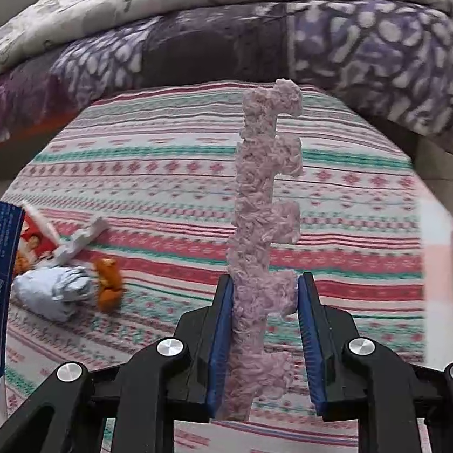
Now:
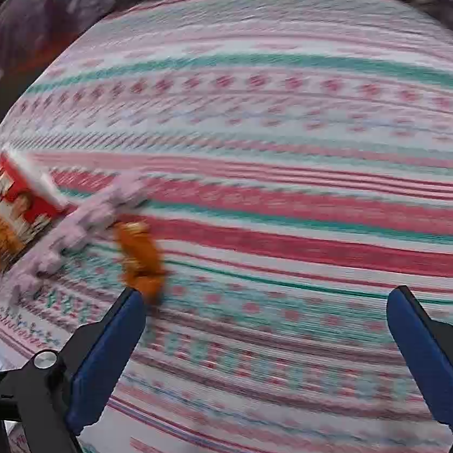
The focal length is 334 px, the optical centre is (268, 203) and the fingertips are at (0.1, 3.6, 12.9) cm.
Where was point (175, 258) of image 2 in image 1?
[130, 281]
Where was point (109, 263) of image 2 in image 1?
[87, 285]
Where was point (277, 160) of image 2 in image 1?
[199, 221]
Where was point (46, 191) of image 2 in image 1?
[51, 234]
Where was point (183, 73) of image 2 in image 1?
[147, 159]
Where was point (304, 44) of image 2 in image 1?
[232, 137]
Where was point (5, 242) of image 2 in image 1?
[20, 267]
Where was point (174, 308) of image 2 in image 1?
[127, 311]
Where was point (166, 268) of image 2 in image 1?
[124, 287]
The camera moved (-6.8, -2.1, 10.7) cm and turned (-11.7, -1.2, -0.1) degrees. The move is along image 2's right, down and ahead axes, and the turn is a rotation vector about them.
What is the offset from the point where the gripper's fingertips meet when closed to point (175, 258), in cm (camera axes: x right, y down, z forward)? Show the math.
Match in image 1: (130, 281)
Lens distortion: too large to triangulate
Estimated depth ≈ 19.6 cm
Right of the camera ≈ -5.7 cm
Down from the camera ≈ 3.4 cm
From the fingertips = (right, down, depth) - fingertips = (-5.7, 3.4, 19.6) - (0.1, 3.6, 12.9) = (-5.8, -0.2, 6.7) cm
If I closed now, would that point be between the fingertips? no
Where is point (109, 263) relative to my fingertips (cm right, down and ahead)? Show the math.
Match in image 1: (87, 285)
Lens distortion: too large to triangulate
Estimated depth ≈ 20.3 cm
Right of the camera ≈ -10.6 cm
Down from the camera ≈ 4.0 cm
From the fingertips = (right, down, depth) - fingertips = (-10.6, 4.0, 20.3) - (0.1, 3.6, 12.9) = (-10.7, 0.4, 7.4) cm
If I closed now, would that point be between the fingertips? no
